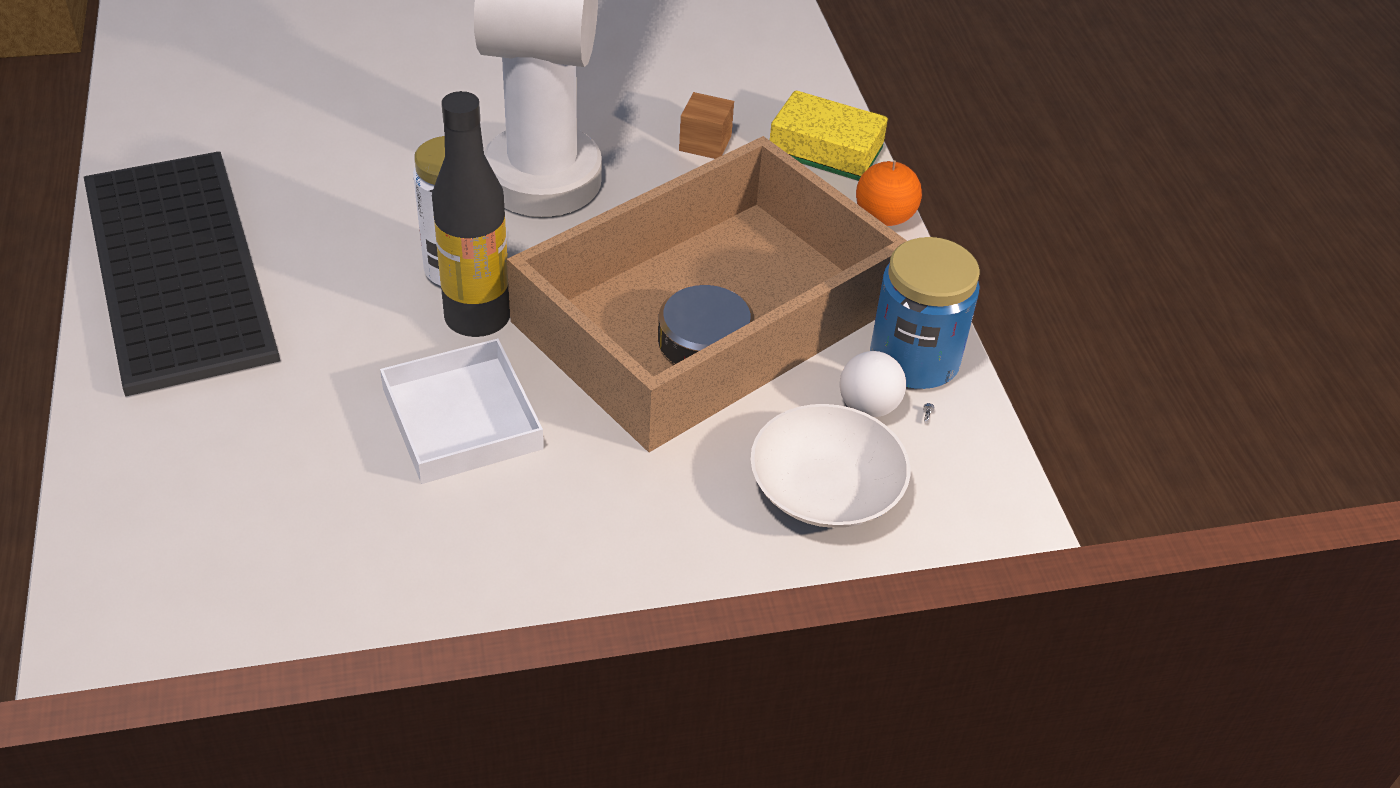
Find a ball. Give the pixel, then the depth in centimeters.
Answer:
[873, 383], 124.0 centimeters

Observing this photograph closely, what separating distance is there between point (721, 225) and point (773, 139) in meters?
0.133

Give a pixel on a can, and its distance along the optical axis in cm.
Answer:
[699, 319], 130.0 cm

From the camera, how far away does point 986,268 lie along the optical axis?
9.038 feet

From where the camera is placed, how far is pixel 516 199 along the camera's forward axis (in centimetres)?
142.9

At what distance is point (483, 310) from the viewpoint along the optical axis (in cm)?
130.4

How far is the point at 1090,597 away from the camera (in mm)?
627

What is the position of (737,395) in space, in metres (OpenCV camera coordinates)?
(0.032, 0.001, 1.281)

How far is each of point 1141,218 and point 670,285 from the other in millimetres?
1759

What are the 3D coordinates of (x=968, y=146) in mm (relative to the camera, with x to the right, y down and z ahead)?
(547, -504, 3015)

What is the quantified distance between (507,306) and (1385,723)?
0.805m

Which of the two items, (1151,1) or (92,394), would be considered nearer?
(92,394)

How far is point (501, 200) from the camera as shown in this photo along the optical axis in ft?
4.075

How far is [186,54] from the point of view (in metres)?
1.604

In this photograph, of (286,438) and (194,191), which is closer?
(286,438)

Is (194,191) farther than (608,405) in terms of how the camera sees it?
Yes

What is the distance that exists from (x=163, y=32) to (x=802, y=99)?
71.0 cm

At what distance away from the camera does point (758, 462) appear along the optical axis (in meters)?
1.206

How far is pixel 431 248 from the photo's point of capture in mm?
1332
